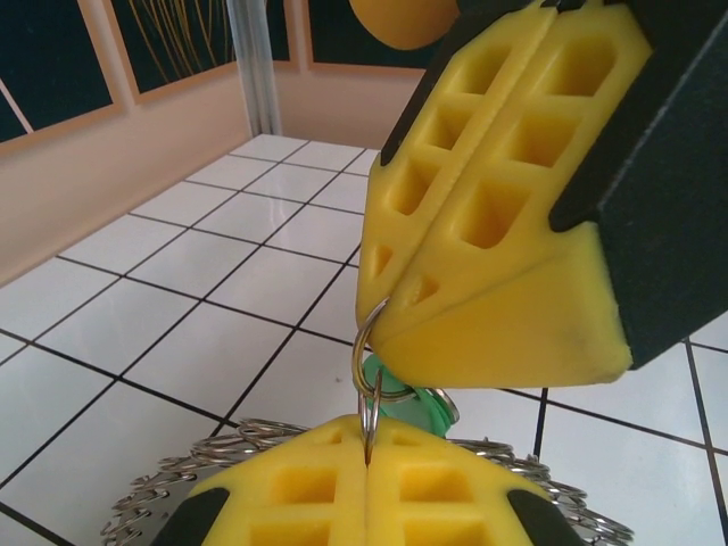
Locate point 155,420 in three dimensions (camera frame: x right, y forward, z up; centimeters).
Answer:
(-14.4, 31.1, -10.1)

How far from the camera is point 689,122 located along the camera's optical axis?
54 mm

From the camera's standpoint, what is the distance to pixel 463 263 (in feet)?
0.217

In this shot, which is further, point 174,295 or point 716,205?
point 174,295

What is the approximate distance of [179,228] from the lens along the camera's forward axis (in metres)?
0.521

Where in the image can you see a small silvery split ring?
(364, 355)

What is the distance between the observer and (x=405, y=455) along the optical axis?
7.4 cm

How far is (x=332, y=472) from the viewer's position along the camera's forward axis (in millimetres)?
71

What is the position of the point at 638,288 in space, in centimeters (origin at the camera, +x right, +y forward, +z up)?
(3.9, 6.3, -0.2)

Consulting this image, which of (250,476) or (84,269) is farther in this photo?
(84,269)

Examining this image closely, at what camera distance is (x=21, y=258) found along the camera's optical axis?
480 mm

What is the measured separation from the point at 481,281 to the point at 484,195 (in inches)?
0.63

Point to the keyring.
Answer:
[171,484]

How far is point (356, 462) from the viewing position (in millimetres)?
71

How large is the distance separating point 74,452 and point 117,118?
1.392 ft

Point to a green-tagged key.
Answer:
[423,404]

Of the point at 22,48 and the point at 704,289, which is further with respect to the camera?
the point at 22,48

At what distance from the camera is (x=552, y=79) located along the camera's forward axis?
69 mm

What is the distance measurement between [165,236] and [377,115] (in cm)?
39.2

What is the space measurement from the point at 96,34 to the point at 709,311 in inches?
24.86
